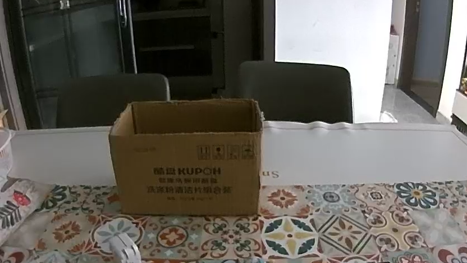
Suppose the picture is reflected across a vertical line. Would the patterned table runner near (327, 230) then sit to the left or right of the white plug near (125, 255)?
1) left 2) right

1)

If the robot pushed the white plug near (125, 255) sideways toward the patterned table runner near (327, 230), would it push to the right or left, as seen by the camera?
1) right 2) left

1)

